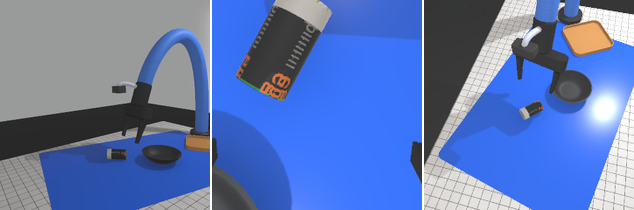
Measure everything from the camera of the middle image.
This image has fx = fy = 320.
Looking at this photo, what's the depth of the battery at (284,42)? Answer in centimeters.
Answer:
Along the camera's viewing axis, the battery at (284,42) is 17.6 cm out.
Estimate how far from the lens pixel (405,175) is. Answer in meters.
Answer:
The camera is separated from pixel (405,175) by 0.210 m.
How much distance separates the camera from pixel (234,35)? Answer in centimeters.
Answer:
Pixel (234,35) sits 21.0 cm from the camera.
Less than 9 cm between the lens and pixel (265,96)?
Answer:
No
